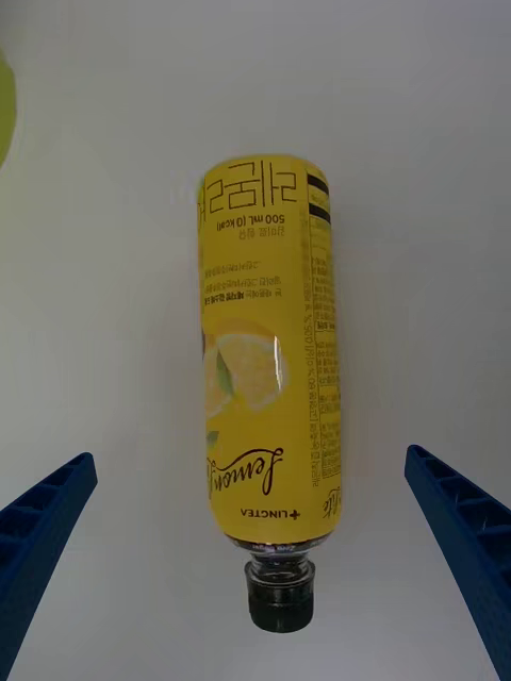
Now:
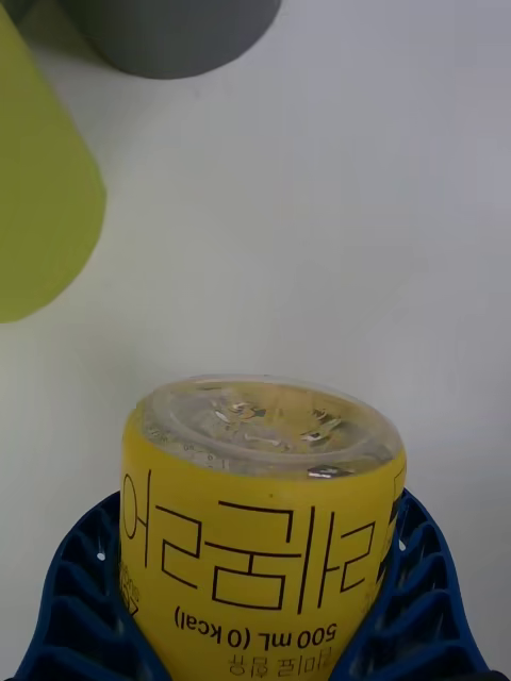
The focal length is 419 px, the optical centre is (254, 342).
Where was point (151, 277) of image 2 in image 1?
[68, 136]
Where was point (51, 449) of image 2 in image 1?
[15, 321]
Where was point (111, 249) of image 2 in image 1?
[26, 122]
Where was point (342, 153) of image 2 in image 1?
out of view
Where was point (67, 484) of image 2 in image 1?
[36, 348]
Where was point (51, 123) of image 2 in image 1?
out of view
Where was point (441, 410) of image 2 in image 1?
[369, 177]
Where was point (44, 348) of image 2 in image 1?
out of view
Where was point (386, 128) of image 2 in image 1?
out of view
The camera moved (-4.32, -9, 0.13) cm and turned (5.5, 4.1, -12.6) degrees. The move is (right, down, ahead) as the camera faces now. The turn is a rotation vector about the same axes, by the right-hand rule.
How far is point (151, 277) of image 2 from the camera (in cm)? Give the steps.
Same point in image 1: (68, 136)
Lens distortion: small
Corrected for the turn = (68, 136) rotated by (-5.5, -4.1, 12.6) degrees = (86, 141)
Disparity in y = 141 - 277 = -136 px
Pixels from centre = 141 - 342 = -201 px
Depth = (focal length * move down - pixels from centre * move ahead) / disparity = (419 * (-9) - (-201) * 0.13) / (-136) = (-3771 - (-26.13)) / (-136) = -3744.87 / (-136) = 27.5 cm
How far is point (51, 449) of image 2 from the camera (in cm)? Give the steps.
Same point in image 1: (15, 321)
Lens distortion: small
Corrected for the turn = (15, 321) rotated by (-5.5, -4.1, 12.6) degrees = (-18, 304)
Disparity in y = 304 - 449 = -145 px
Pixels from centre = 304 - 342 = -38 px
Depth = (focal length * move down - pixels from centre * move ahead) / disparity = (419 * (-9) - (-38) * 0.13) / (-145) = (-3771 - (-4.94)) / (-145) = -3766.06 / (-145) = 26.0 cm
